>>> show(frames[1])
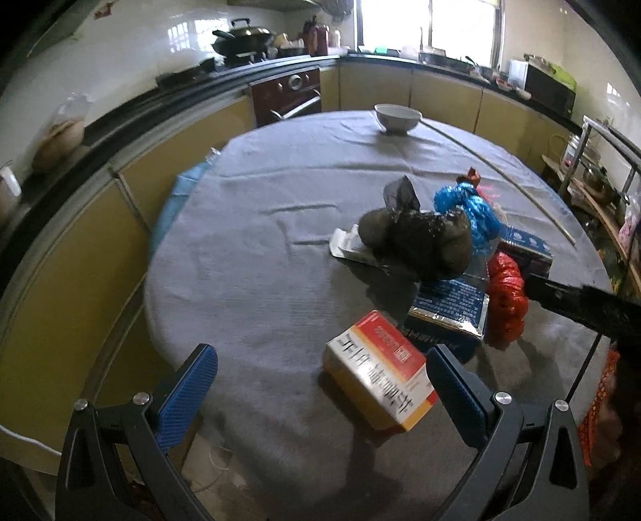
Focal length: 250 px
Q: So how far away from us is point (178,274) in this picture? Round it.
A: 27 cm
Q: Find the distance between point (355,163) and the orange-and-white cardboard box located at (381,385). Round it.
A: 38 cm
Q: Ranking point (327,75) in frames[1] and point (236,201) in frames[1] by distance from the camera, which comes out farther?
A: point (327,75) in frames[1]
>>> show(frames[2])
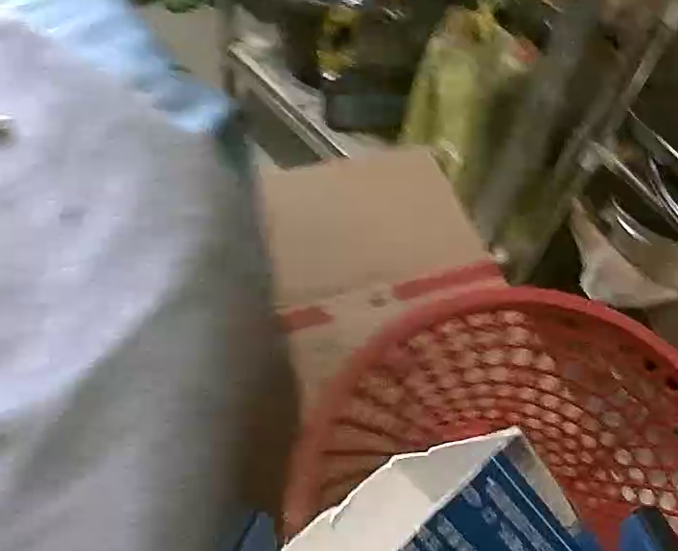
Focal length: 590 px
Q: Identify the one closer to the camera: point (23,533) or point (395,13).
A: point (23,533)
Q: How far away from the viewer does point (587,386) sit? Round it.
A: 32 cm
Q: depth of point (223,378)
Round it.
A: 21 cm
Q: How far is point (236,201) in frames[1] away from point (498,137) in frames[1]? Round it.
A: 157 cm
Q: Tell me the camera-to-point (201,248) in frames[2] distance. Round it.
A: 22 cm
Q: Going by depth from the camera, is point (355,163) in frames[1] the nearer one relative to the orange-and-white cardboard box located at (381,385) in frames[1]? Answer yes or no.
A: no
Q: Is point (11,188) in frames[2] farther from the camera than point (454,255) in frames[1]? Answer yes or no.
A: yes
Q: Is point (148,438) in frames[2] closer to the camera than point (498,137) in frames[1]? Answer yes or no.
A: yes
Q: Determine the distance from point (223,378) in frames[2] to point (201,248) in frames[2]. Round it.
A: 5 cm
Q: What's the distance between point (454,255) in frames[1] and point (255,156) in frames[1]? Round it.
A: 42 cm
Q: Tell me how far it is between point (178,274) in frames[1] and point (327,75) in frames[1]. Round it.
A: 125 cm
